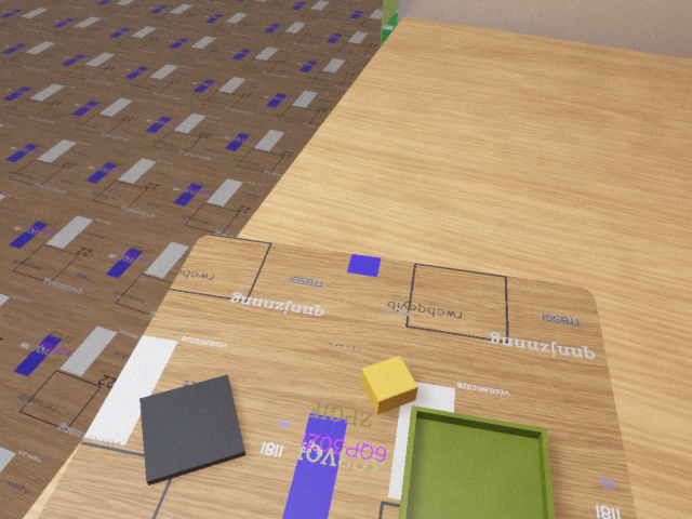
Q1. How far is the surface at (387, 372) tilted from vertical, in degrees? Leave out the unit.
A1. 90

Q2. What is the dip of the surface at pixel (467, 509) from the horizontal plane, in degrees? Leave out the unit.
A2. 0

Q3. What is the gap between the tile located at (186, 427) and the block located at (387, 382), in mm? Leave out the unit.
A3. 95

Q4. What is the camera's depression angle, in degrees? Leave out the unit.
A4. 44

